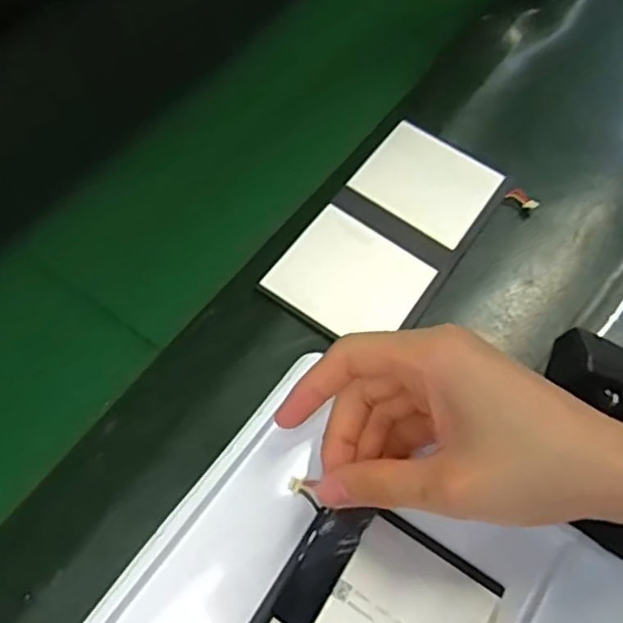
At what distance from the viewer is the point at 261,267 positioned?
15.05 inches

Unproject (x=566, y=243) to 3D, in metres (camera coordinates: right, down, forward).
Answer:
(0.163, -0.043, 0.404)

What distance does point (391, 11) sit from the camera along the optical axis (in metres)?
0.53

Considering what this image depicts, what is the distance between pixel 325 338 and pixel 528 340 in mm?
122

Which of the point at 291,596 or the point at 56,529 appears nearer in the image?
the point at 291,596

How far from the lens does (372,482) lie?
267mm

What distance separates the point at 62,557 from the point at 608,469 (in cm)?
25.1

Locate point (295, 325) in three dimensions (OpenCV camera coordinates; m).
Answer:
(-0.009, 0.008, 0.371)

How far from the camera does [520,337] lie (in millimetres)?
380

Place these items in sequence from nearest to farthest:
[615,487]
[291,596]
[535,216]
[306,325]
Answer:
[615,487] → [291,596] → [306,325] → [535,216]

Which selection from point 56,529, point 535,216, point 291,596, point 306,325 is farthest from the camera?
point 535,216

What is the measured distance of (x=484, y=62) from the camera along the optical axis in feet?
1.56

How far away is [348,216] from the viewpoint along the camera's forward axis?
403mm

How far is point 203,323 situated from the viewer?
370 mm

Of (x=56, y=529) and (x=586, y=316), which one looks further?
(x=586, y=316)

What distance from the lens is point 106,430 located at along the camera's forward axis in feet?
1.11

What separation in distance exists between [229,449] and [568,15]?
429 millimetres

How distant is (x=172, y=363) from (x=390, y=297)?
13.4 cm

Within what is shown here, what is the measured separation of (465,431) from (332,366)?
6.9 cm

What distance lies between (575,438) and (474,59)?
32.8cm

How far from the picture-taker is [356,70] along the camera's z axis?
1.665ft

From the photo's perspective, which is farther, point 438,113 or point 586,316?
point 438,113

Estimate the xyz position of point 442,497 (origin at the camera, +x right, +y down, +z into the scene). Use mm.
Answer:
(51, 73, 249)
